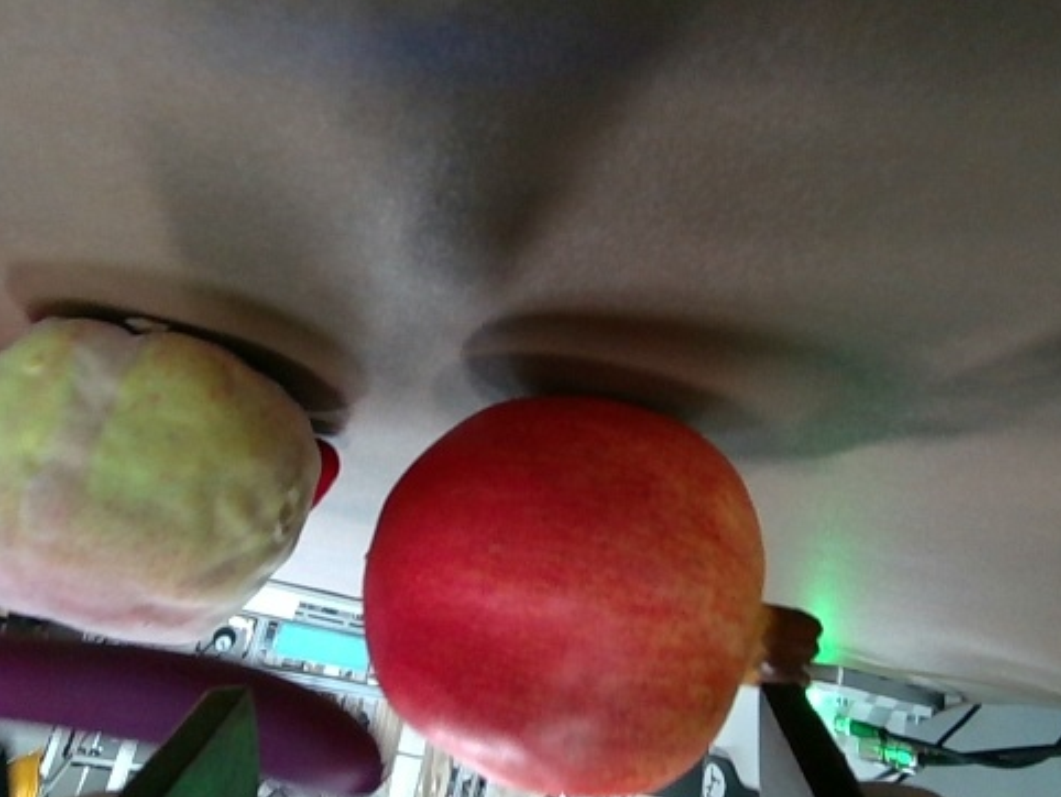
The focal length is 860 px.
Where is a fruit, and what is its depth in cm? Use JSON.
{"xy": [566, 617], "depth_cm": 14.1}
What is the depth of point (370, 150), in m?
0.105
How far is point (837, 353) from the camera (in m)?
0.135
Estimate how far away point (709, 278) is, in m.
0.119
